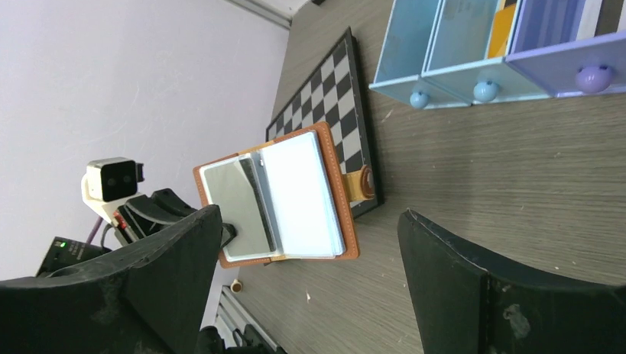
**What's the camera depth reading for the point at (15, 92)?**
0.630 m

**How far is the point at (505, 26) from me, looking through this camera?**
0.306 m

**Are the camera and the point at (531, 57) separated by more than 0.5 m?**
no

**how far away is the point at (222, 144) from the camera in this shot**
0.826 m

